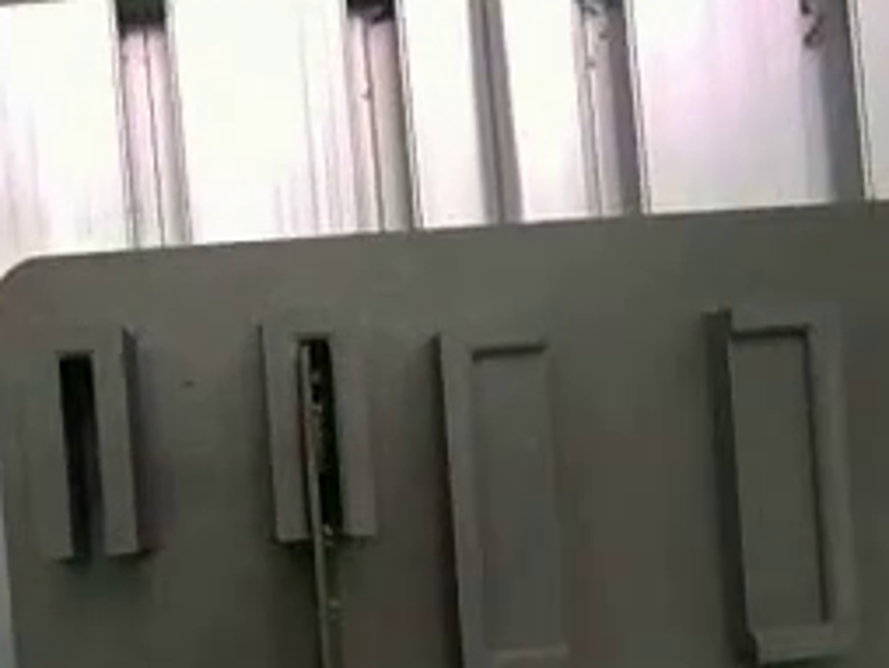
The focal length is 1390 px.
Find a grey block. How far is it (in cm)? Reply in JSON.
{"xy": [775, 358], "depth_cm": 22.5}
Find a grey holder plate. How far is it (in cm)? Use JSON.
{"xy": [715, 666], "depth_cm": 23.3}
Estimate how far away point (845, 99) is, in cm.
24.4
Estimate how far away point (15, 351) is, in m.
0.231
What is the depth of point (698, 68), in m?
0.241
